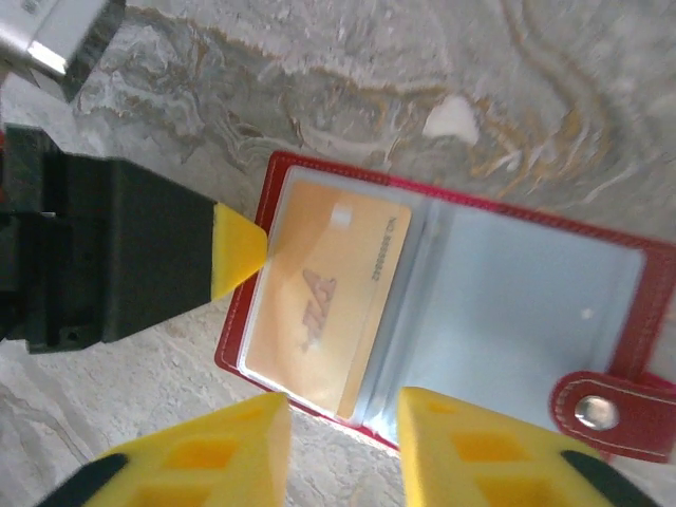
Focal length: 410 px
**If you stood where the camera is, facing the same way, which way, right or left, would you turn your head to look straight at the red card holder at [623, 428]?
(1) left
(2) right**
2

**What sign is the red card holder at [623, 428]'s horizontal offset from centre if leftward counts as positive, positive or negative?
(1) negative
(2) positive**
1

